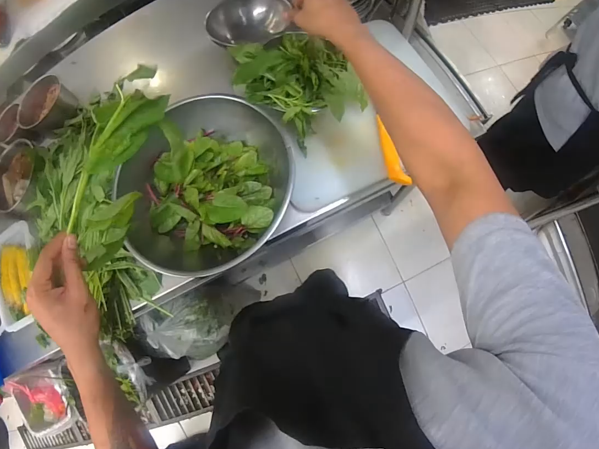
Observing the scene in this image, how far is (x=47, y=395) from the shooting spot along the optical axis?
92.4 centimetres

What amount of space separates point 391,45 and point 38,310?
0.827 metres

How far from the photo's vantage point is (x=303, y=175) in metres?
0.606

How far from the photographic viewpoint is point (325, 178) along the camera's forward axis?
0.597 metres

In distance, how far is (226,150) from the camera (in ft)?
1.964

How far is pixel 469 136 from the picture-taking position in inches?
12.06

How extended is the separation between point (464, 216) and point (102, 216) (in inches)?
14.86

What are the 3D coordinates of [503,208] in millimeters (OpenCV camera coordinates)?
(199, -18, 286)

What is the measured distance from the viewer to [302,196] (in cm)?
59.3

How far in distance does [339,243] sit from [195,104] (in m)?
1.049

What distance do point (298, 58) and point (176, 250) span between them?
16.74 inches

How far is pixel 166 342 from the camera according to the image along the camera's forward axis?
954 millimetres

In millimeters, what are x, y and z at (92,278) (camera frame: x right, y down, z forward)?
(-388, 97, 541)

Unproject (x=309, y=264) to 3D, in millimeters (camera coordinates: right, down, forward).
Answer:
(44, 176, 1494)

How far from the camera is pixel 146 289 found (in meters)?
0.589

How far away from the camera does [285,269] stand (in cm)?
146.5
